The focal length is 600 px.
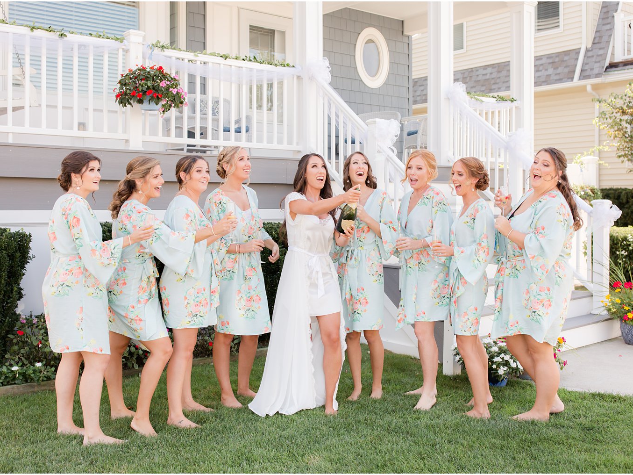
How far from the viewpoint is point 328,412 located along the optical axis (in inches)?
153

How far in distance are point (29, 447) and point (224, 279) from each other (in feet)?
4.97

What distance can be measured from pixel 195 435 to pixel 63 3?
6.84 m

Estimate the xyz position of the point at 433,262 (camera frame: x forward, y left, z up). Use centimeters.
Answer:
(414, -81, -18)

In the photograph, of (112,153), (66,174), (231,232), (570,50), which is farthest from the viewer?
(570,50)

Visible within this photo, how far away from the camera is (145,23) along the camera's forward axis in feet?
27.2

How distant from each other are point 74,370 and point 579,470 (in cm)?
273

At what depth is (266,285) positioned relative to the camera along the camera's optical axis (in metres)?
5.69

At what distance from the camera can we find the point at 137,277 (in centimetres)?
352

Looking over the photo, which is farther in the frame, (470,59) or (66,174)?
(470,59)

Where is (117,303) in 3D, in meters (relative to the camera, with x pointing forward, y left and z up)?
(3.51, 1.17, -0.39)

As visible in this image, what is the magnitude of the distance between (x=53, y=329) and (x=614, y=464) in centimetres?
303

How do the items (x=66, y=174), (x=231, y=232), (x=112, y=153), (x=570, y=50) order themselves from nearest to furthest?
1. (x=66, y=174)
2. (x=231, y=232)
3. (x=112, y=153)
4. (x=570, y=50)

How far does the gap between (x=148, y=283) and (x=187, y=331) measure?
384 mm

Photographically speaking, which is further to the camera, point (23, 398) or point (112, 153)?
point (112, 153)

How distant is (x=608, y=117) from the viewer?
12.0m

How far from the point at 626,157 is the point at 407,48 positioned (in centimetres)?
481

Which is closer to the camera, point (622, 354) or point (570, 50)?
point (622, 354)

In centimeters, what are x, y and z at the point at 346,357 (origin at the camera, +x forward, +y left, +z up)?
(570, -29, -114)

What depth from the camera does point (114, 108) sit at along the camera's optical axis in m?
7.76

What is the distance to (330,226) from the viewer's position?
13.4 feet

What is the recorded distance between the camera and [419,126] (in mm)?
9881

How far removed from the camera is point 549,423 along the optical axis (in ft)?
12.2
